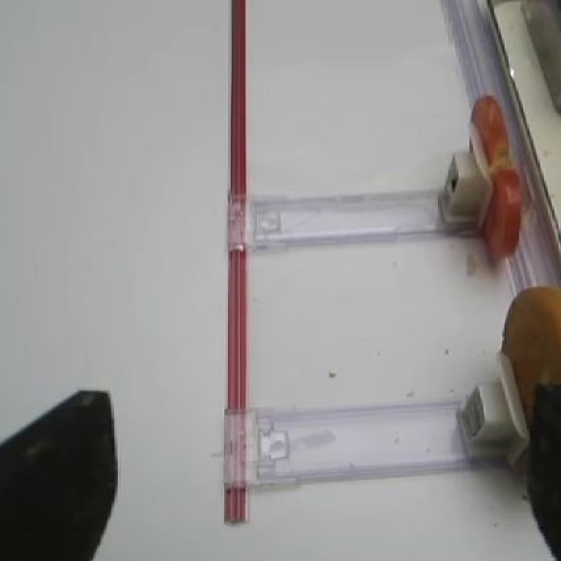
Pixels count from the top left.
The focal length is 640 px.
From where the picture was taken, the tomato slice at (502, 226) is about 33.4 centimeters away.
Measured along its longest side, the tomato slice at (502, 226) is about 4.8 centimeters.
